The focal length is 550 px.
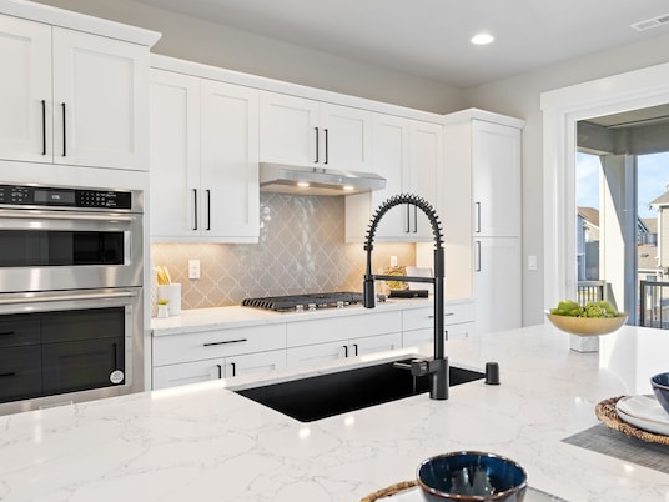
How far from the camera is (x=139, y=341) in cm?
266

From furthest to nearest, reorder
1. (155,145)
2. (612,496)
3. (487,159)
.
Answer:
(487,159)
(155,145)
(612,496)

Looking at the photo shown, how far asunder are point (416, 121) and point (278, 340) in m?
2.08

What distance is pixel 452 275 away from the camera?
14.1 feet

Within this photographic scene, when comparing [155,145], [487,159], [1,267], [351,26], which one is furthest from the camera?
[487,159]

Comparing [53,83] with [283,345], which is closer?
[53,83]

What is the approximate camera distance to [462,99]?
4.97 meters

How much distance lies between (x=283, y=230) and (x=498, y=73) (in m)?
2.23

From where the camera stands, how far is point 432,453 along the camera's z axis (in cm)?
99

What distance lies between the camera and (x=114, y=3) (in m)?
3.19

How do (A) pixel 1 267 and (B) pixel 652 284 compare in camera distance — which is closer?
(A) pixel 1 267

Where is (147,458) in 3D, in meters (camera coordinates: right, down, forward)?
(-0.33, 0.36, 0.98)

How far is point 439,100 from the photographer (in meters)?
4.78

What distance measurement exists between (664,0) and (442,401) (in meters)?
3.01

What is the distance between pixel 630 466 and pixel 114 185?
2400mm

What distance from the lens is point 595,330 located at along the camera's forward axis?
178 centimetres

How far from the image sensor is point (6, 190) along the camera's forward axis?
2.36m

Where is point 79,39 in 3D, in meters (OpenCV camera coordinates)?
(-1.16, -0.96, 2.55)

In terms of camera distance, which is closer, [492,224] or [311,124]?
[311,124]

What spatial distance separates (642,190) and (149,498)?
3.98m

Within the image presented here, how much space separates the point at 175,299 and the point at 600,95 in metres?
3.28

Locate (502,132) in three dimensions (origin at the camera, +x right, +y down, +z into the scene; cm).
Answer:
(135, -95, 437)

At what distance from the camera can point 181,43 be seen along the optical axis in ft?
11.3
